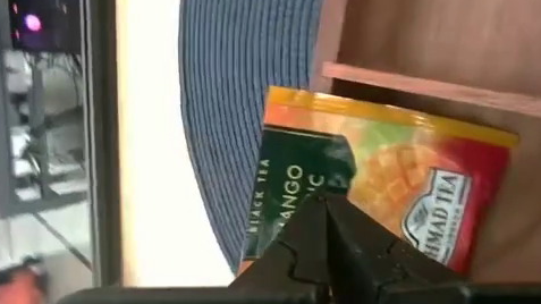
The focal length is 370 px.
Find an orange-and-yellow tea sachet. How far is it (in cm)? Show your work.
Position in the image: (414, 163)
Endpoints: (256, 176), (482, 212)
Size in pixels = √((482 − 256)² + (212 − 176)²) = 229 px
Actual size ≈ 7.4 cm
Depth = focal length × actual size / size in pixels = 370 × 7.4 / 229 = 12.0 cm
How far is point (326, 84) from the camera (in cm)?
12.4
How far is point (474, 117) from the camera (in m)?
0.121
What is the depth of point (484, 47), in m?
0.121
